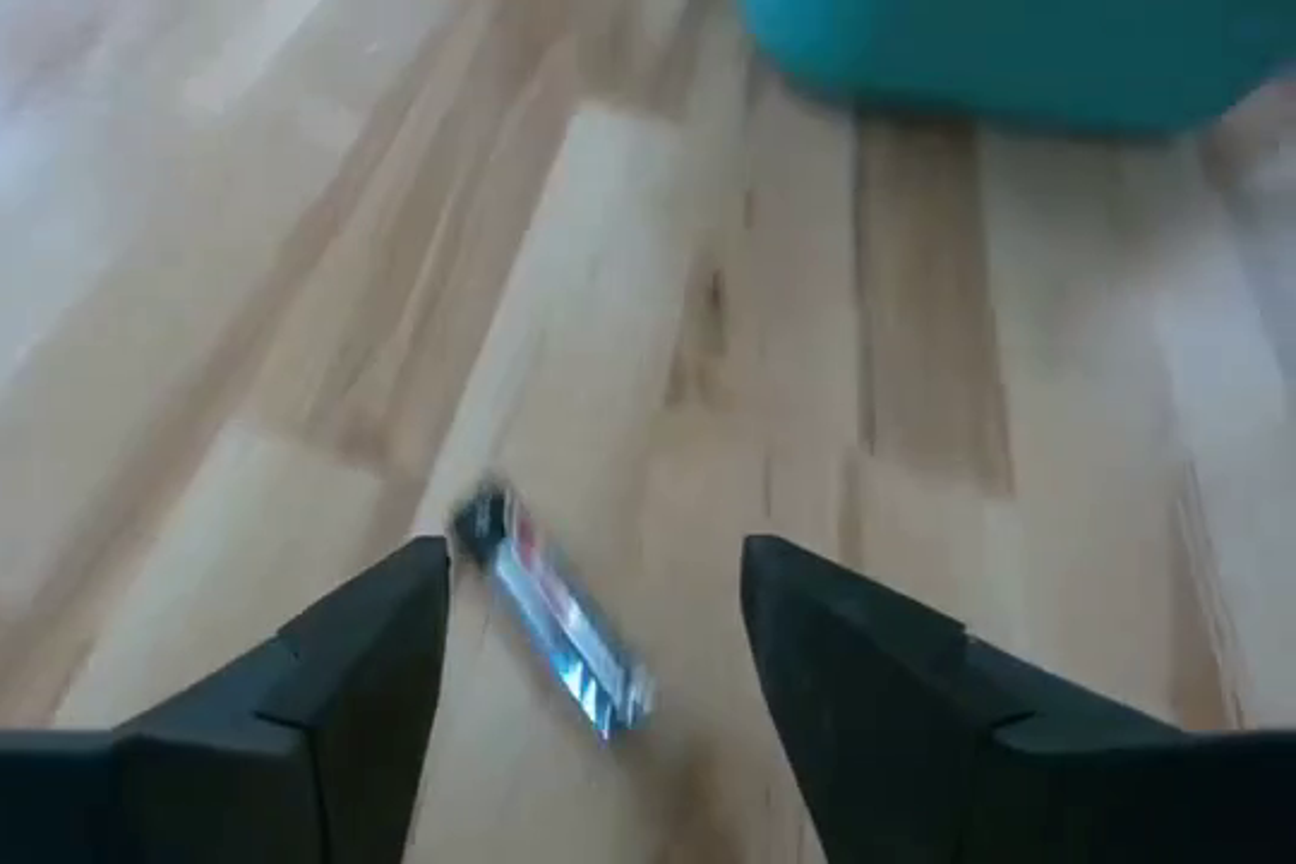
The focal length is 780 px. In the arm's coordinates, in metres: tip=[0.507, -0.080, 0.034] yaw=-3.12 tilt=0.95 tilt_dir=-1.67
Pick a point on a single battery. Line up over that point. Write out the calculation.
Single battery: at (555, 618)
Where the gripper would land: (555, 664)
Offset right in the picture ≈ 0.000 m
Offset up in the picture ≈ 0.009 m
Picture right, in the arm's axes = (cos(yaw), sin(yaw)) = (cos(-3.12), sin(-3.12)) = (-1.000, -0.022)
Picture up, in the arm's axes = (-sin(yaw), cos(yaw)) = (0.022, -1.000)
Move = offset right × picture right + offset up × picture up = 0.000 × (-1.000, -0.022) + 0.009 × (0.022, -1.000) = (0.000, -0.009) m
New position = tip + move = (0.507, -0.080) + (0.000, -0.009) = (0.507, -0.089) m
Distance to move = √(0.000² + (-0.009)²) = 0.009 m
Lined up already (within 0.02 m)? 0.009 < 0.02, so yes
